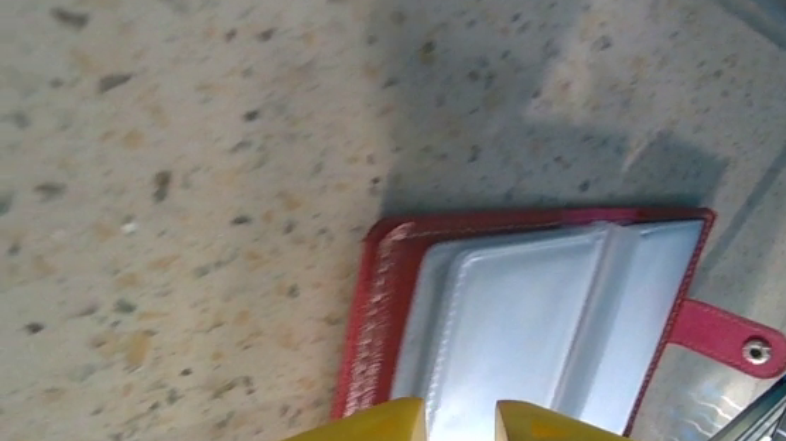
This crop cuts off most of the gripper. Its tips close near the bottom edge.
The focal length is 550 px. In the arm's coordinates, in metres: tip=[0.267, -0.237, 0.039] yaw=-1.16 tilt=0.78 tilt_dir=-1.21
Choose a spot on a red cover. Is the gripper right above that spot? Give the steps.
Red cover: at (397, 242)
Where the gripper would land: (386, 368)
Error right in the picture ~ 0.005 m
Error up in the picture ~ 0.026 m
Picture right, in the arm's axes = (cos(yaw), sin(yaw)) = (cos(-1.16), sin(-1.16)) = (0.399, -0.917)
Picture up, in the arm's axes = (-sin(yaw), cos(yaw)) = (0.917, 0.399)
Move = error right * picture right + error up * picture up = 0.005 * (0.399, -0.917) + 0.026 * (0.917, 0.399) = (0.026, 0.006) m
Target = tip + move = (0.267, -0.237) + (0.026, 0.006) = (0.293, -0.231) m
Distance to move = sqrt(0.026**2 + 0.006**2) = 0.027 m
Lined up (within 0.02 m)? 0.027 >= 0.02, so no
